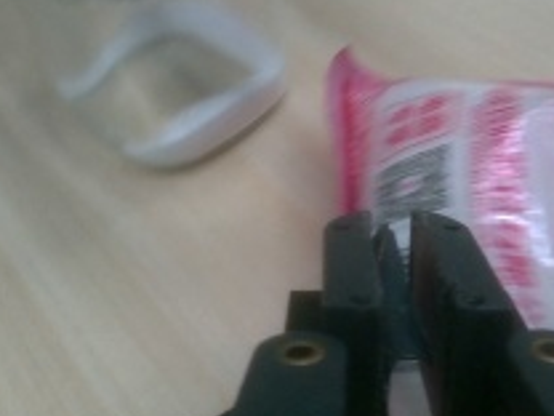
Operator: Camera distance of the point at (65, 1)? Roughly is fine.
Robot: In camera coordinates, the point at (65, 1) has a depth of 0.16m.
Operator: Camera distance of the point at (153, 102)? Roughly is fine.
Robot: In camera coordinates, the point at (153, 102) has a depth of 0.19m.
Operator: Camera distance of the point at (472, 57)? Roughly is fine.
Robot: In camera coordinates, the point at (472, 57) has a depth of 0.25m.
Operator: Camera distance of the point at (3, 137)? Roughly is fine.
Robot: In camera coordinates, the point at (3, 137) has a depth of 0.23m.
Operator: Camera distance of the point at (86, 313)? Roughly is fine.
Robot: In camera coordinates, the point at (86, 313) has a depth of 0.18m.
Operator: Camera distance of the point at (230, 158)? Roughly is fine.
Robot: In camera coordinates, the point at (230, 158) has a depth of 0.22m.
Operator: What's the z-distance of the point at (206, 180) from the camera? Roughly is fine.
Robot: From the look of it, the point at (206, 180) is 0.21m from the camera.
